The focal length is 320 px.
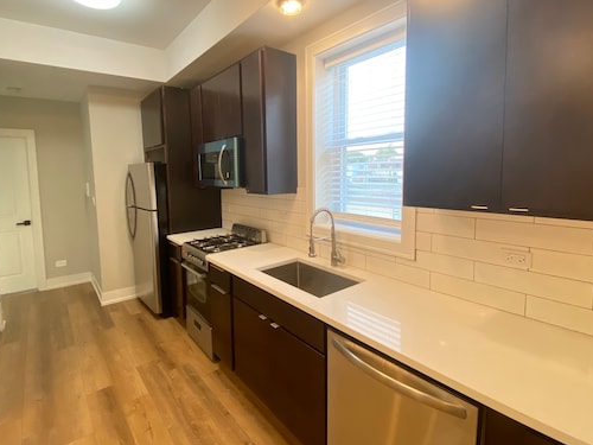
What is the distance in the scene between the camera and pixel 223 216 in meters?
3.56

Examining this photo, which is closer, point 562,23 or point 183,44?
point 562,23

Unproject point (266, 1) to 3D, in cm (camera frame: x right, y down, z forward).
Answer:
(-18, -130, 178)

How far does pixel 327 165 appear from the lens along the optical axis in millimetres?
2354

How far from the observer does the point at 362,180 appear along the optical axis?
2.14 meters

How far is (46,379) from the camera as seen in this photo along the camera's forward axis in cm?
243

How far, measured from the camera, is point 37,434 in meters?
1.93

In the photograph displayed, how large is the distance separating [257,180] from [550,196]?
169 cm

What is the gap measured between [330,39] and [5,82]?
338 cm

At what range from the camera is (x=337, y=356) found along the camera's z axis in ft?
4.72

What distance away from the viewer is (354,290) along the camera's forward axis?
1745 millimetres

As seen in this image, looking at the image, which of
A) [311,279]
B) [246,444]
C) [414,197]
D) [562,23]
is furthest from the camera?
[311,279]

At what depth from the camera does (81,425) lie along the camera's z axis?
2.01 metres

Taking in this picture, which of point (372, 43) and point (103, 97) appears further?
point (103, 97)

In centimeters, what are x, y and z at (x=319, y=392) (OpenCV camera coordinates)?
(10, 78, 157)

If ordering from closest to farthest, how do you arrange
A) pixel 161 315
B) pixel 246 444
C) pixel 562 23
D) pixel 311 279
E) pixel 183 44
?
pixel 562 23
pixel 246 444
pixel 311 279
pixel 183 44
pixel 161 315

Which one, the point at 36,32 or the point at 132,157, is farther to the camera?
the point at 132,157

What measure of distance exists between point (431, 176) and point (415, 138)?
0.17 m

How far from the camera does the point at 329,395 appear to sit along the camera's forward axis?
151 centimetres

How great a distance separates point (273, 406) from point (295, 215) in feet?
4.17

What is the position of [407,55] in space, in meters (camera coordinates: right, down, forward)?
(0.45, -0.69, 1.30)

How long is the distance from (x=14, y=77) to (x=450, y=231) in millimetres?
3984

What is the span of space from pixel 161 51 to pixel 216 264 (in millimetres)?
2383
